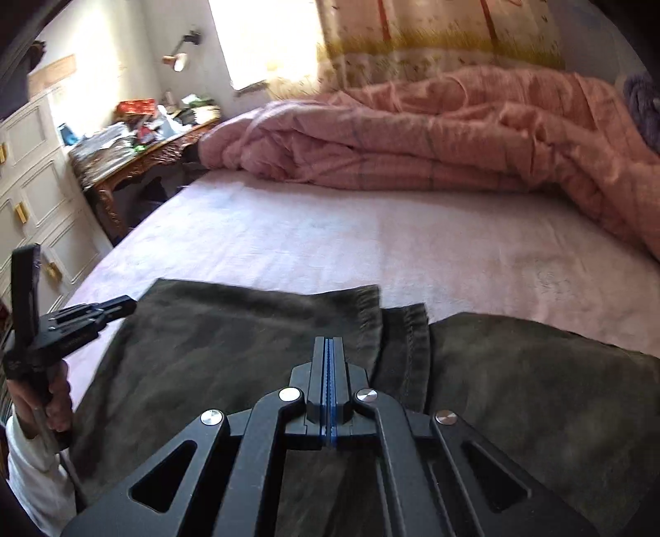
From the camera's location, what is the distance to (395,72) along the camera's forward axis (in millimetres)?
831

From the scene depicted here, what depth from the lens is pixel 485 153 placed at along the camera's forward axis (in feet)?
0.95

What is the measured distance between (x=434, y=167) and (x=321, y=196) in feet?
0.64

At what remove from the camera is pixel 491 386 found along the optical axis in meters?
0.11

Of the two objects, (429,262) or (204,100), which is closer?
(429,262)

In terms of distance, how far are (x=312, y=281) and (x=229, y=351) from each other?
0.12 m

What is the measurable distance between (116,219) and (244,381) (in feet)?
3.81

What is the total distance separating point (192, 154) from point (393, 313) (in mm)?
1458

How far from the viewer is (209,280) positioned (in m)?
0.30

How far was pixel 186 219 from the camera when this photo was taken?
0.50m

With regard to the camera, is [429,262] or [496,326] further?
[429,262]

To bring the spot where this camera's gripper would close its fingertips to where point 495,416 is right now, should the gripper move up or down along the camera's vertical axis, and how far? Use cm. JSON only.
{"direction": "down", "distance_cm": 3.6}

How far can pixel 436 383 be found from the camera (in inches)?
4.93

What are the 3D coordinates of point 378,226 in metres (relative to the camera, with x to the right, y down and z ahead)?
(0.062, -0.067, 0.314)

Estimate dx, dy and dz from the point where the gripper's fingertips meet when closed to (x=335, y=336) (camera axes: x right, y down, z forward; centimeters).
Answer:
(0.3, 0.2, 4.1)

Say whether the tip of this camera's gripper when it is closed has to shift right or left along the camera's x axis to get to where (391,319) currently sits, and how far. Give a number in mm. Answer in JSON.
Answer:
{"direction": "right", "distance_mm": 41}

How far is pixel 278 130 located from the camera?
18.43 inches

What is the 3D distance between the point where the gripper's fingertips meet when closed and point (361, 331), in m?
0.04

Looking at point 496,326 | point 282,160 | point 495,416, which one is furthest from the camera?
point 282,160

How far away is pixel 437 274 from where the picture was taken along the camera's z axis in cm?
23.2

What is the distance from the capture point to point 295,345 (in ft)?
0.56

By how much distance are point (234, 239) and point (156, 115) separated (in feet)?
4.77

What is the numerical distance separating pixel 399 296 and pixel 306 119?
0.39 m

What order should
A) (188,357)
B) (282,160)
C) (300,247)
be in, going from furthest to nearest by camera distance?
(282,160) > (300,247) > (188,357)

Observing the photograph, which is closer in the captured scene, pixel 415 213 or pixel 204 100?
pixel 415 213

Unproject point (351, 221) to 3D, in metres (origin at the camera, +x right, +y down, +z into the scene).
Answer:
(0.029, -0.078, 0.337)

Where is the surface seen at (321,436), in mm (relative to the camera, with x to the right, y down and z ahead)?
(-2, 48, 67)
